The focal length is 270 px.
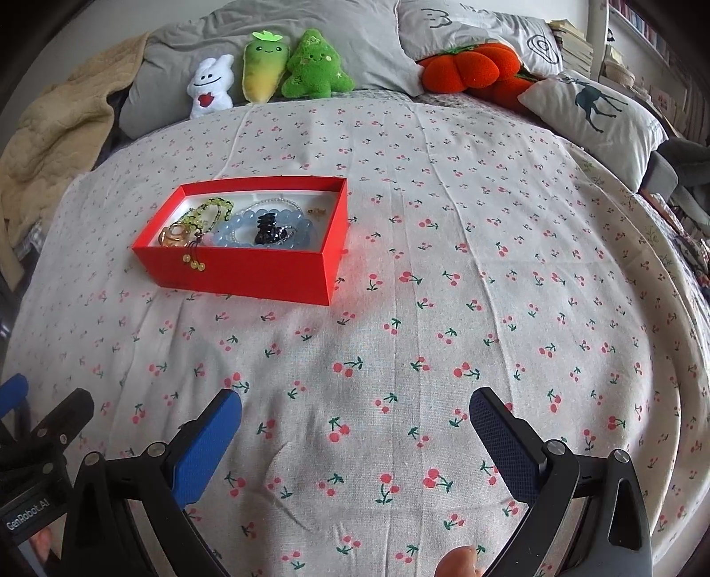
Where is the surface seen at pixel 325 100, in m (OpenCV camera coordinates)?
(-0.058, -0.387, 0.388)

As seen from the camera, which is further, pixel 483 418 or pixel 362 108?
pixel 362 108

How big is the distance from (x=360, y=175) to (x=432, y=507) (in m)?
0.333

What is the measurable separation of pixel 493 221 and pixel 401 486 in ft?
0.879

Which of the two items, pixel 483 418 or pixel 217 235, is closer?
pixel 483 418

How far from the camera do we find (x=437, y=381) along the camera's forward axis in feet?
0.555

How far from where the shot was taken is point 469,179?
0.316m

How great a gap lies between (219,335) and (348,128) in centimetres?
35.2

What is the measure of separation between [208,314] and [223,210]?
3.71 inches

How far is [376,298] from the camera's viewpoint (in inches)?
8.15

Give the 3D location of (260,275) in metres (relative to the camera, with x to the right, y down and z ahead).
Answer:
(-0.069, -0.027, 0.187)

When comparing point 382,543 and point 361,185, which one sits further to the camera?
point 361,185

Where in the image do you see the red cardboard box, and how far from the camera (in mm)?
(249, 266), 181 mm

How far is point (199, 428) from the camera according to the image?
0.073m

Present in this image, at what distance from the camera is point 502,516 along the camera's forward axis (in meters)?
0.113

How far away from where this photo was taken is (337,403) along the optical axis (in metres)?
0.165

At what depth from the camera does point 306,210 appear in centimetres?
21.7

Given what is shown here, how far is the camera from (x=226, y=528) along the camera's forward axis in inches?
4.37
